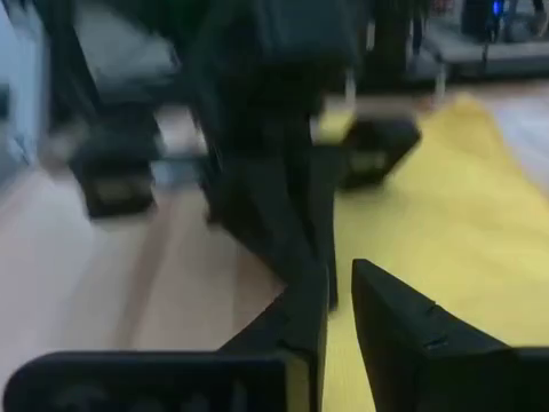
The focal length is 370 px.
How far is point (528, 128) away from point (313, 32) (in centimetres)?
28.9

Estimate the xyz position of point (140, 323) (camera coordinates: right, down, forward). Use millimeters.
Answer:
(-64, 56, 184)

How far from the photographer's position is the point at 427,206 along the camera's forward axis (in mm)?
236

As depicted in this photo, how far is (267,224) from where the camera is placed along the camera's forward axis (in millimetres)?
179

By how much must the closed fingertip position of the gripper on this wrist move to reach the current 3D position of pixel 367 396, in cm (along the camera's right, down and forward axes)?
(1.7, 5.5, 3.3)

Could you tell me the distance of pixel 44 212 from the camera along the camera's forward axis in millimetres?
276

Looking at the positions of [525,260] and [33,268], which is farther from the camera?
[33,268]

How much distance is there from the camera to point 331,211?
0.18 m

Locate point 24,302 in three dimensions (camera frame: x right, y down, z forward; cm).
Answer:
(-12.9, 5.0, 20.2)

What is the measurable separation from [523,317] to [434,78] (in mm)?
342

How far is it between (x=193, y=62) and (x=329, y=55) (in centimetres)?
6.9

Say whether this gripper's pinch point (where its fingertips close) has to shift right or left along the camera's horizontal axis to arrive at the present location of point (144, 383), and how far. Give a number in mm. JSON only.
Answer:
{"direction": "left", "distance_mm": 31}

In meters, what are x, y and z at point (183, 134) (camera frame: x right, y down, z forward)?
(-0.089, -0.071, 0.378)

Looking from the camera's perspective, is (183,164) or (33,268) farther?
(33,268)

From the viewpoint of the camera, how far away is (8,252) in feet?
0.79

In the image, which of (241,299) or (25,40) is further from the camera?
(25,40)

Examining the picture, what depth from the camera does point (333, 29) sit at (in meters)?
0.15

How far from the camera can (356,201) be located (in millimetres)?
246

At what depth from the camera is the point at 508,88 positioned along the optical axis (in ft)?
1.41

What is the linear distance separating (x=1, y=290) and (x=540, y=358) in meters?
0.25

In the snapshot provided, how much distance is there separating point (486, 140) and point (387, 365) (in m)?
0.29

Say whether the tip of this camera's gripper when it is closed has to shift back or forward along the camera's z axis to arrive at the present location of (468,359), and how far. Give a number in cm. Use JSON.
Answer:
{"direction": "back", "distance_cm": 6.2}

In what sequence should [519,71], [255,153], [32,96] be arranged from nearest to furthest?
[255,153] < [32,96] < [519,71]

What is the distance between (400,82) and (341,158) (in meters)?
0.29

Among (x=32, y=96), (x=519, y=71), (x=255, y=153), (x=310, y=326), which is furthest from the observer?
(x=519, y=71)

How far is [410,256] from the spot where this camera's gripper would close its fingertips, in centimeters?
10.6

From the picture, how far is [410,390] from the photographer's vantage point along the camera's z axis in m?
0.06
